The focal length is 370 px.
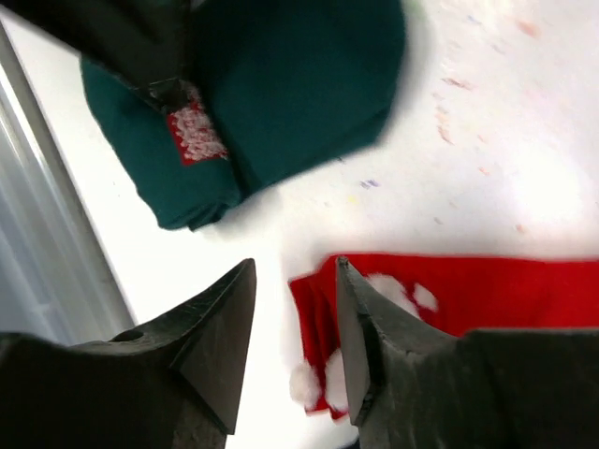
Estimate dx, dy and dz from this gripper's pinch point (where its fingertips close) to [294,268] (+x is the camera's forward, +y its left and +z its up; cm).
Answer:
(4.2, 0.1, -0.6)

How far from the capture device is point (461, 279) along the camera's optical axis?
0.15 m

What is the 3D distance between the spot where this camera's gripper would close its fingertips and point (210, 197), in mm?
47

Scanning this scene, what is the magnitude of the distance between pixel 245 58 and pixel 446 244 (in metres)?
0.12

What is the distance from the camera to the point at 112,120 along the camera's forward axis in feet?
0.52

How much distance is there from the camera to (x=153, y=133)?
0.519ft

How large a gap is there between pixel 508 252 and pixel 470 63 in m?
0.08

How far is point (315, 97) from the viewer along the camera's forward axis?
0.498ft

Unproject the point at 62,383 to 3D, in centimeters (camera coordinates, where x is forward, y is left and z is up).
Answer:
(3.9, 2.6, -1.7)

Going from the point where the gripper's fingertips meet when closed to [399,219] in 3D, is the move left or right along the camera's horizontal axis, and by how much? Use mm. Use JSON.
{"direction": "right", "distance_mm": 46}

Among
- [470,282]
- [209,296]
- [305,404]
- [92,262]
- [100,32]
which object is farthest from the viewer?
[92,262]

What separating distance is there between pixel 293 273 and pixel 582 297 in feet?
0.41

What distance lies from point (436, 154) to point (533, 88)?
40 mm

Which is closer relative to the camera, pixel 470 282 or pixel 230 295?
pixel 230 295

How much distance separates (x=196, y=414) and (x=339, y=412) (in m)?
0.12

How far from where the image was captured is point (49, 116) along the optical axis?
219mm

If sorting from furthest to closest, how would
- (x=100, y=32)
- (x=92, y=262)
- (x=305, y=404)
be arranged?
(x=92, y=262) → (x=305, y=404) → (x=100, y=32)

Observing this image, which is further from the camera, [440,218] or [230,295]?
[440,218]

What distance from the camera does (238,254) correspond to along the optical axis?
201 mm

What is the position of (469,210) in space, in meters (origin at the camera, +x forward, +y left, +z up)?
(0.152, -0.067, 0.005)

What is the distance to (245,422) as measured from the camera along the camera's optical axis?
0.24 m

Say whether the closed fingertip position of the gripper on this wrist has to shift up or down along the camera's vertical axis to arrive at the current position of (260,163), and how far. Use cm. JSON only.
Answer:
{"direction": "up", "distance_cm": 4.6}

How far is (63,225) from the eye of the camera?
0.24 metres

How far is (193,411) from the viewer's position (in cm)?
7.1

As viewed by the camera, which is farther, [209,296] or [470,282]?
[470,282]

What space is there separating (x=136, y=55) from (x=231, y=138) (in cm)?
5.1

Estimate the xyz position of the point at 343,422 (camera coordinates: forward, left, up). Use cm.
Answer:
(21.1, -2.1, -11.6)
